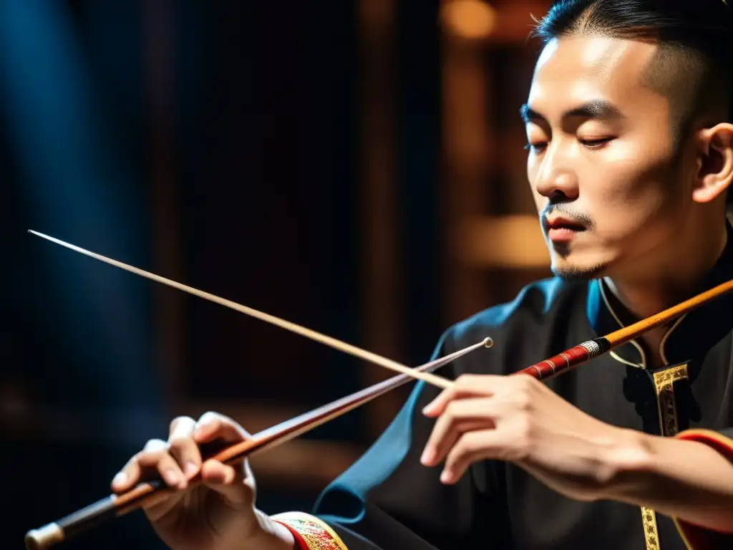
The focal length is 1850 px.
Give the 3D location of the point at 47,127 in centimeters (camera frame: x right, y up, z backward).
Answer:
(-108, 50, -627)

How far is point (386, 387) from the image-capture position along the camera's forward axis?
217 centimetres

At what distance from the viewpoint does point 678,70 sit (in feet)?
8.07

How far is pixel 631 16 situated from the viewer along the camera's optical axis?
2.49m

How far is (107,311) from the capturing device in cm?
638

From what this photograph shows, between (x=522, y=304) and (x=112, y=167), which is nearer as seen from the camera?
(x=522, y=304)

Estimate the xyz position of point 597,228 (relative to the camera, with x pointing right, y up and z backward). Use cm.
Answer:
(31, 6, -245)

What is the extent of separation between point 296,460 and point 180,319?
712mm

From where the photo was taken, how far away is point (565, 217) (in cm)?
246

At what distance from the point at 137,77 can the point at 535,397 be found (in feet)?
15.4

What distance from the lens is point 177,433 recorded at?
2.17m

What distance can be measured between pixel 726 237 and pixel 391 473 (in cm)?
63

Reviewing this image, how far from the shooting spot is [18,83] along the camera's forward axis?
618 cm

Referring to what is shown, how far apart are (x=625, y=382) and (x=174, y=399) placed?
3.76m

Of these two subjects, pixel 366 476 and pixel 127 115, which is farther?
pixel 127 115

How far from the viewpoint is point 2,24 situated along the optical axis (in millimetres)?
5980

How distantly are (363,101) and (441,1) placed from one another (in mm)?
430

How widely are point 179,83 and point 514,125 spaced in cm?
132

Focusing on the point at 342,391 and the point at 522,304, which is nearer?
the point at 522,304

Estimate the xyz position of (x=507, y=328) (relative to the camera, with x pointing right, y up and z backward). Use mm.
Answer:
(227, -86, -2982)

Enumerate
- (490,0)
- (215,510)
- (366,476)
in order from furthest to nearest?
(490,0)
(366,476)
(215,510)

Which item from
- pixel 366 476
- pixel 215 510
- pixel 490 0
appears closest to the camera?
pixel 215 510

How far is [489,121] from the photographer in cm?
573
